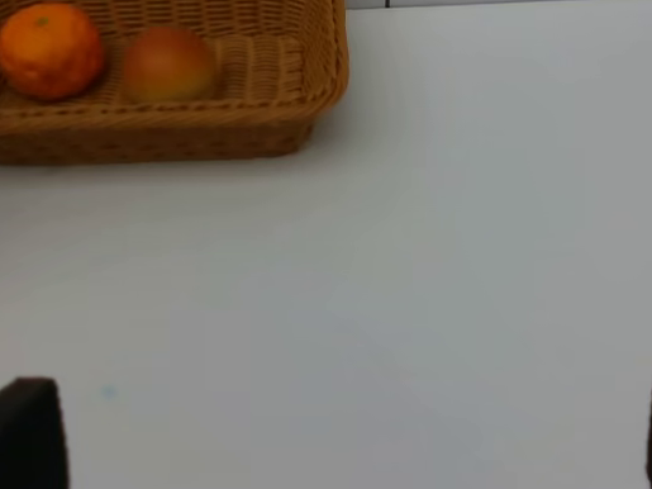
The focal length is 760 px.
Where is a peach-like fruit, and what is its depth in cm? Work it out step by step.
Position in the image: (167, 62)
Endpoints: (120, 68), (216, 59)
Apparent span = sqrt((216 - 120)^2 + (68 - 59)^2) = 96 px
Real span ≈ 6.5 cm
Distance = focal length * real span / apparent span = 760 * 6.5 / 96 = 51.5 cm
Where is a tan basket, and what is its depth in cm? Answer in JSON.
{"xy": [329, 38], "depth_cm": 52.0}
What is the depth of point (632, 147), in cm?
51.8
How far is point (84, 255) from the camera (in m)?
0.472
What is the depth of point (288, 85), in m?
0.562
